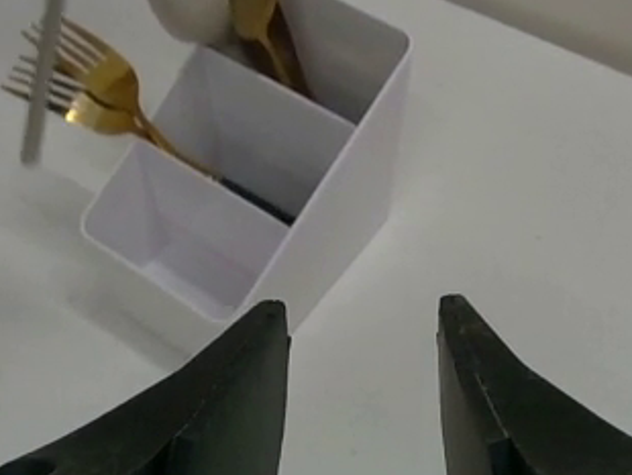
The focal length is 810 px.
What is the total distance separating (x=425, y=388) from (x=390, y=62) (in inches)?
6.51

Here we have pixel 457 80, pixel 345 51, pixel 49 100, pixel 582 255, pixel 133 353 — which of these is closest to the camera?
pixel 49 100

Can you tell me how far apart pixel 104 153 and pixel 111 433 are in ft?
1.427

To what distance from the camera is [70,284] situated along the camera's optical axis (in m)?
0.452

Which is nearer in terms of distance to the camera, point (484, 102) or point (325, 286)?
point (325, 286)

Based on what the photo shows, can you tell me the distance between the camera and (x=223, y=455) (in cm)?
9.2

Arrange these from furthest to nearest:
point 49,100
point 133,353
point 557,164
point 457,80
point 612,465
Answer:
point 457,80, point 557,164, point 133,353, point 49,100, point 612,465

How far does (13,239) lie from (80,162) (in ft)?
0.206

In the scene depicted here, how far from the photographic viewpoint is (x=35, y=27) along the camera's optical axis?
570 mm

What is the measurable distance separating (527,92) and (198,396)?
18.63 inches

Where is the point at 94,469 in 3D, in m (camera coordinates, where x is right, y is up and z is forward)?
(-0.020, -0.021, 0.076)

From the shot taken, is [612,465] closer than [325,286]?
Yes

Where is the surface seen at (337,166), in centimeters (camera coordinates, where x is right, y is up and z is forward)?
(1.0, 3.2, 35.8)

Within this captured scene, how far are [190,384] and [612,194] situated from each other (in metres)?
0.429

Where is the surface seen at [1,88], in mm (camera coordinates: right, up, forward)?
(-200, 95, 530)

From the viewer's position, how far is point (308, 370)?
0.420 metres

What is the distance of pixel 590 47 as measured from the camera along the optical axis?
55.6 centimetres

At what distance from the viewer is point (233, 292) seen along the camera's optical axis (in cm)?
43.3

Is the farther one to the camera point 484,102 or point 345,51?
point 484,102

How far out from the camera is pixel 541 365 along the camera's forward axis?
41.8 cm

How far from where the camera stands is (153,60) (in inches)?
21.66

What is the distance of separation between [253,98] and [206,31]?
0.039 meters

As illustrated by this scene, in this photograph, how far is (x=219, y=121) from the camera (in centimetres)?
42.6
